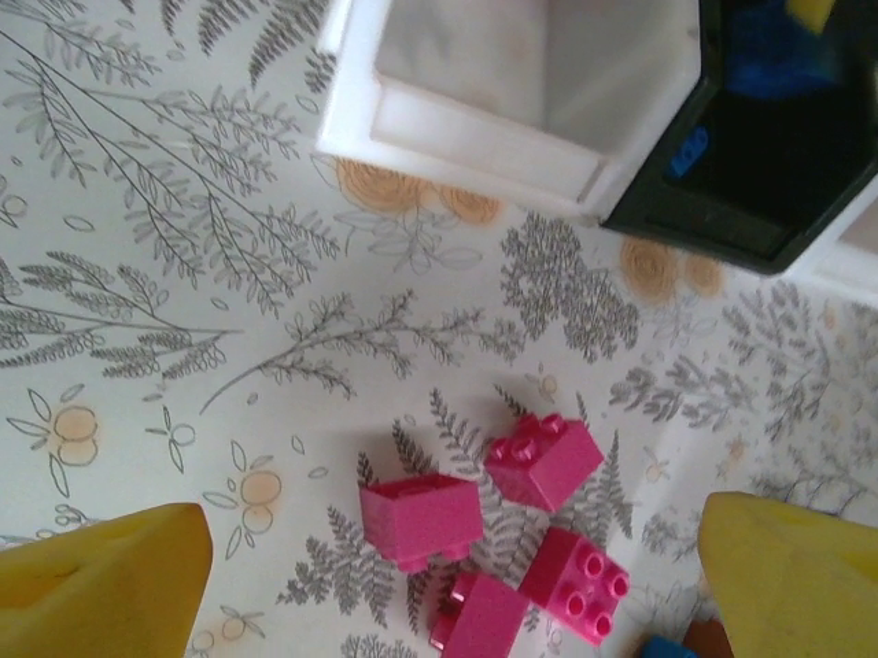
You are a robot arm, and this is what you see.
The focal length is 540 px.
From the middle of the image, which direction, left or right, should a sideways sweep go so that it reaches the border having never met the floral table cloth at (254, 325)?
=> Right.
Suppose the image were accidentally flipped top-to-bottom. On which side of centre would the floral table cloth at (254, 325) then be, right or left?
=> Left.
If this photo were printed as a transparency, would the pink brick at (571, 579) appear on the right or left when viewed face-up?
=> Right.
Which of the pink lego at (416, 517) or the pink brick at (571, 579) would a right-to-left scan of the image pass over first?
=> The pink brick.
